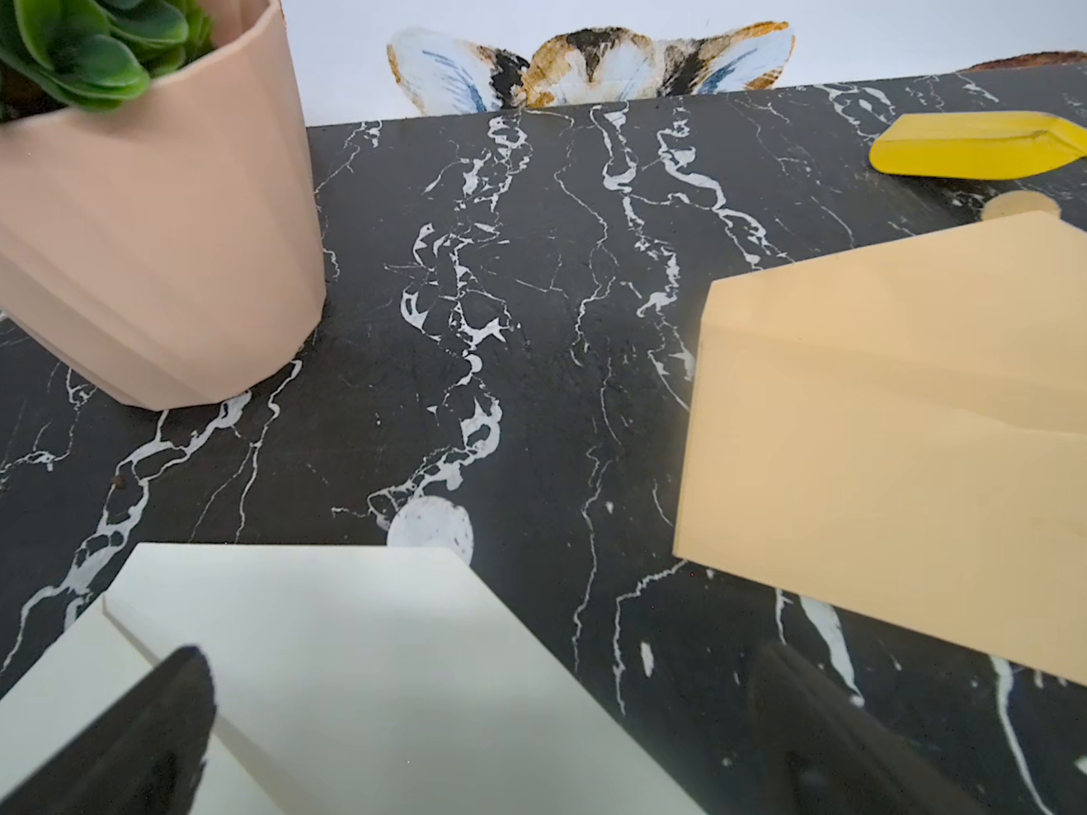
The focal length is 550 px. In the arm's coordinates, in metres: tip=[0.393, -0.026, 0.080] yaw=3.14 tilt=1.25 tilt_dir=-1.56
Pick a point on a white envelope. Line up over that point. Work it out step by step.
White envelope: pixel (411, 740)
Where the gripper would land: (498, 770)
Offset right in the picture ~ -0.024 m
Offset up in the picture ~ 0.007 m
Picture right, in the arm's axes = (cos(yaw), sin(yaw)) = (cos(3.14), sin(3.14)) = (-1.000, 0.002)
Picture up, in the arm's axes = (-sin(yaw), cos(yaw)) = (-0.002, -1.000)
Move = offset right * picture right + offset up * picture up = -0.024 * (-1.000, 0.002) + 0.007 * (-0.002, -1.000) = (0.024, -0.007) m
New position = tip + move = (0.393, -0.026) + (0.024, -0.007) = (0.417, -0.033) m
Distance to move = sqrt(0.024**2 + (-0.007)**2) = 0.025 m
Lined up before the move (within 0.02 m)? 0.025 >= 0.02, so no
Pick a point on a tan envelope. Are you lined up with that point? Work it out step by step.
Tan envelope: pixel (994, 421)
Where the gripper would land: (498, 770)
Offset right in the picture ~ 0.184 m
Offset up in the picture ~ 0.096 m
Picture right, in the arm's axes = (cos(yaw), sin(yaw)) = (cos(3.14), sin(3.14)) = (-1.000, 0.002)
Picture up, in the arm's axes = (-sin(yaw), cos(yaw)) = (-0.002, -1.000)
Move = offset right * picture right + offset up * picture up = 0.184 * (-1.000, 0.002) + 0.096 * (-0.002, -1.000) = (-0.184, -0.096) m
New position = tip + move = (0.393, -0.026) + (-0.184, -0.096) = (0.209, -0.122) m
Distance to move = sqrt((-0.184)**2 + (-0.096)**2) = 0.208 m
Lined up (within 0.02 m)? 0.208 >= 0.02, so no
